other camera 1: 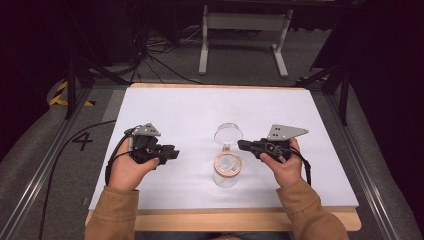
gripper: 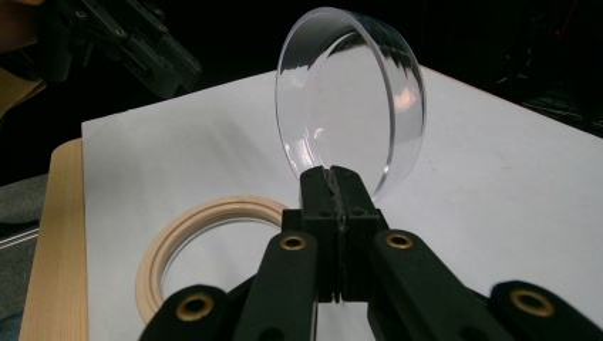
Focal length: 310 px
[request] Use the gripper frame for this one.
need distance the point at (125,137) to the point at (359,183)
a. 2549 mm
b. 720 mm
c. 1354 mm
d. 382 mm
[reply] d
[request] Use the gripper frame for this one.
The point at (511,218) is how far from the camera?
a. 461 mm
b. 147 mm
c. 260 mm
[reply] c
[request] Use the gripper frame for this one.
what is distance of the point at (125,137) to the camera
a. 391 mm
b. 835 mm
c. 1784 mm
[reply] a
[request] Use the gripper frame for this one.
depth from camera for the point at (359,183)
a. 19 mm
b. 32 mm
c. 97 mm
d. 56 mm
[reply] c
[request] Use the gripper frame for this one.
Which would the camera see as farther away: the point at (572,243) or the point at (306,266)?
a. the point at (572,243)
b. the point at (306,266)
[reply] a
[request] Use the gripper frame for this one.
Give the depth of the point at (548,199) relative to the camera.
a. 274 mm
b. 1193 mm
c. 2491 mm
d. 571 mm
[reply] a
